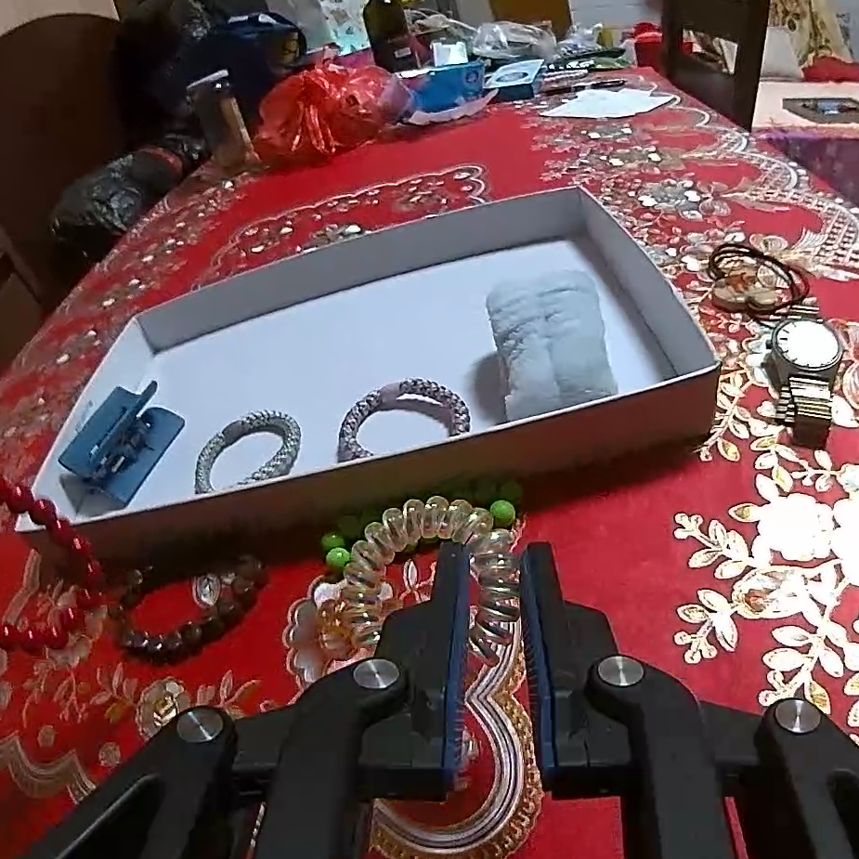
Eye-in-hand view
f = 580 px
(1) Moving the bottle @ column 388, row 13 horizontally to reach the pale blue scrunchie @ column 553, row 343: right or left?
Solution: right
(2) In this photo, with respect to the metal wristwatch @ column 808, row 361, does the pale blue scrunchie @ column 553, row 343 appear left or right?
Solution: left
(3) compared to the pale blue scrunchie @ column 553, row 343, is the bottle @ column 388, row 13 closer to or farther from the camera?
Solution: farther
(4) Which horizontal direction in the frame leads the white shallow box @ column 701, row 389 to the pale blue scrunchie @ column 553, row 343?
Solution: left
